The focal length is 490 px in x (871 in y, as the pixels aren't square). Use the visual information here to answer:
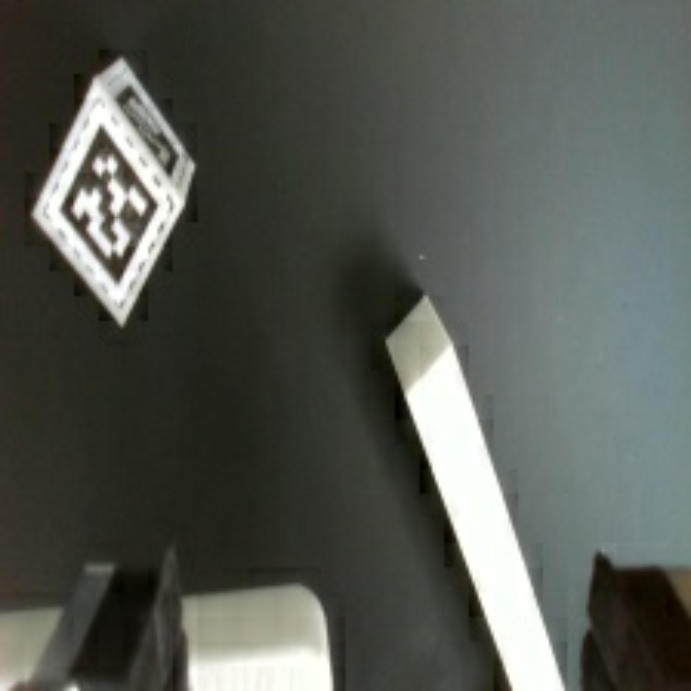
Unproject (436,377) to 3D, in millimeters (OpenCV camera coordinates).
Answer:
(32, 8, 179)

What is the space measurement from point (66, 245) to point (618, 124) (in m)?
0.207

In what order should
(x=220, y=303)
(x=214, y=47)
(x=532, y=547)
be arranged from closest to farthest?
(x=214, y=47), (x=220, y=303), (x=532, y=547)

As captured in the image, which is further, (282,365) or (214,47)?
(282,365)

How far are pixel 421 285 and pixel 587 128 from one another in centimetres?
7.7

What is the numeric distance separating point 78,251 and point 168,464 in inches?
2.70

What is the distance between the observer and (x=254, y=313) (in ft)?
0.630

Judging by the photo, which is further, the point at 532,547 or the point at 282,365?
the point at 532,547

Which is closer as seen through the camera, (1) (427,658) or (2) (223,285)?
(2) (223,285)

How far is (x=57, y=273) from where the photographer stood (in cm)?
17.5

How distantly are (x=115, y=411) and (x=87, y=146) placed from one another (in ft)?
0.231

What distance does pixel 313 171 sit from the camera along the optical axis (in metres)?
0.184

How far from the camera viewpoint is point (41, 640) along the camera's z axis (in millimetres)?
116

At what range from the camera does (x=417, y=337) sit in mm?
191

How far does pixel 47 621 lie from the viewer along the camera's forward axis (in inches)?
4.69

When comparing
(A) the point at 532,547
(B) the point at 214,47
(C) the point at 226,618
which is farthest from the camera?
(A) the point at 532,547

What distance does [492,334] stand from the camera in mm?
214

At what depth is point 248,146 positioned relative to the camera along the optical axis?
17.8 centimetres

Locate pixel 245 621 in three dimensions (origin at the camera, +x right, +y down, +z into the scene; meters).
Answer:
(-0.027, 0.040, 0.124)

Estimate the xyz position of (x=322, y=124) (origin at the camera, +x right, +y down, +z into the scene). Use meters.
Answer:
(-0.010, -0.045, 0.181)

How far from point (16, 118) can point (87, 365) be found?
5.3 cm

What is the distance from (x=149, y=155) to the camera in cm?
14.4

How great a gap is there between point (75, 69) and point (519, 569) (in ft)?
0.653
